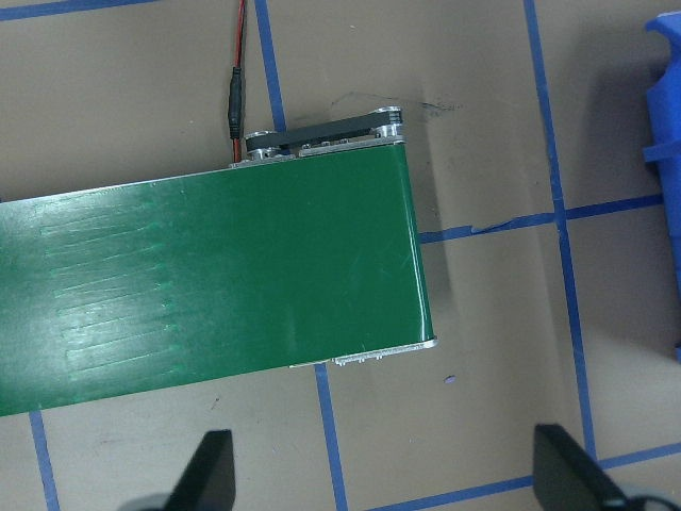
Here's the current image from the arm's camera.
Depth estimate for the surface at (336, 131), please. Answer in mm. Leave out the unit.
370

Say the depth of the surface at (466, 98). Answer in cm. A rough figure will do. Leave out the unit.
44

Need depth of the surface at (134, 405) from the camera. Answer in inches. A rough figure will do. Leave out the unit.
17

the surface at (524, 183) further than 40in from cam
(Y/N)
N.

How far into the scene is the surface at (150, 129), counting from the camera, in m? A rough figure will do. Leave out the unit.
0.41

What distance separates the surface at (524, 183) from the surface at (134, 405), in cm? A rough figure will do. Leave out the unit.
40

